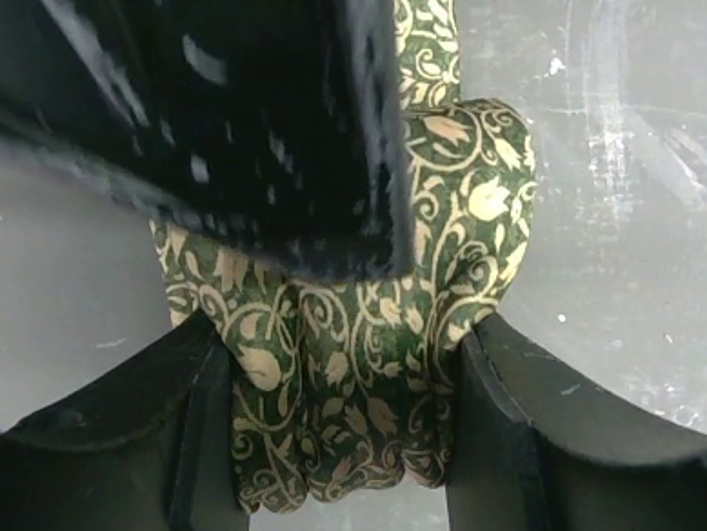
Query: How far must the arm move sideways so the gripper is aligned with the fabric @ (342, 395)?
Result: 0.1 cm left.
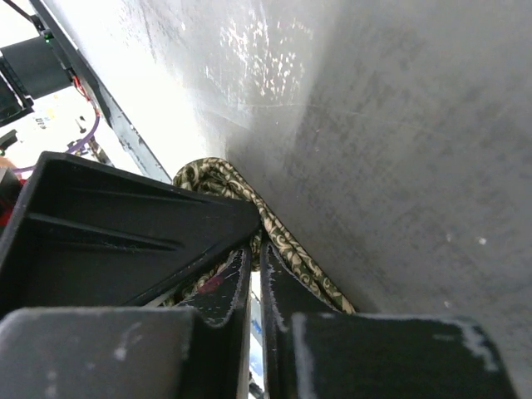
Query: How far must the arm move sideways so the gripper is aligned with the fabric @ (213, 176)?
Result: 2.0 cm left.
